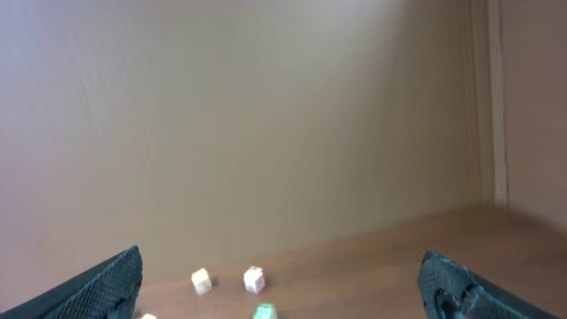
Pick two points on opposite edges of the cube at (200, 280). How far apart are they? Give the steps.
Actual size ≈ 4.8 cm
Edges: (197, 270), (205, 292)
Apparent size = sqrt((205 - 197)^2 + (292 - 270)^2) = 23 px
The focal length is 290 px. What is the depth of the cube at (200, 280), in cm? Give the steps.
Distance from the camera = focal length * actual size / apparent size = 290 * 4.8 / 23 = 60.5 cm
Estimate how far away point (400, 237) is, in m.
0.633
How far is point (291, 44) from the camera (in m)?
0.586
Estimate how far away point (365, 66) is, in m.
0.608
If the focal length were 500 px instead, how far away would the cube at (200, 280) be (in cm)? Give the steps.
Distance from the camera = focal length * actual size / apparent size = 500 * 4.8 / 23 = 104.3 cm
